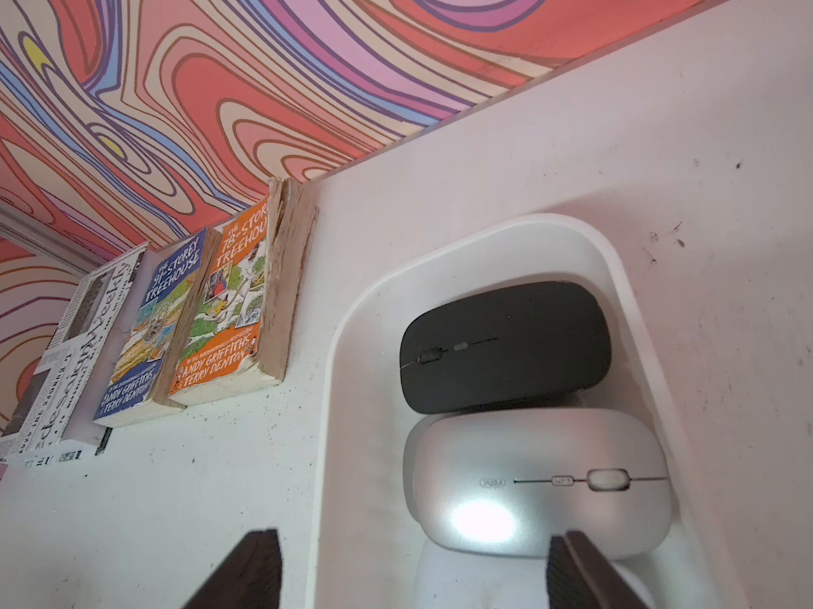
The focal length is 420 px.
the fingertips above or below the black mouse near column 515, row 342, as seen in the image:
below
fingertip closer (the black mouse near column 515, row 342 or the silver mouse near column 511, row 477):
silver mouse
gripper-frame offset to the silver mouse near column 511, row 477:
right by 0.038 m, down by 0.055 m, forward by 0.075 m
